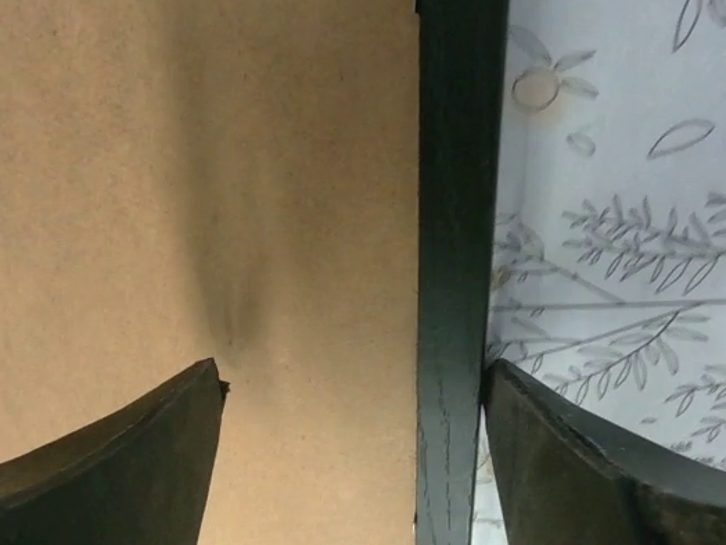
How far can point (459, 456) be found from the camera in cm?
15.9

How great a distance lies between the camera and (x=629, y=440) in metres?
0.092

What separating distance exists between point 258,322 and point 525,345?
66 mm

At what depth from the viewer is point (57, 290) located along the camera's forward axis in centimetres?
16.1

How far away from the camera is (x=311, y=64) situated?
12.1 centimetres

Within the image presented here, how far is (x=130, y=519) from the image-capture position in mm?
88

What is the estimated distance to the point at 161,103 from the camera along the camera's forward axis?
13.0 centimetres

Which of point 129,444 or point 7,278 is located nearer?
point 129,444

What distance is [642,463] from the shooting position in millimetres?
81

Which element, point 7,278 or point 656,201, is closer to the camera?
point 656,201

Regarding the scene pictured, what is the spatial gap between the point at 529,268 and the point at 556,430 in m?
0.049

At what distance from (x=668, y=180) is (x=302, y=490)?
12.6 cm

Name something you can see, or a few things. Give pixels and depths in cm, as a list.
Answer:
- moulding (457,168): 12.6 cm

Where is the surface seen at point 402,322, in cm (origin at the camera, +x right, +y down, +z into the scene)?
(0.9, 1.2, 14.3)

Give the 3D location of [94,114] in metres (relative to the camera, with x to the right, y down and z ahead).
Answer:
(-0.060, -0.035, 0.135)

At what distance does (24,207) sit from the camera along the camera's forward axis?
0.151 m
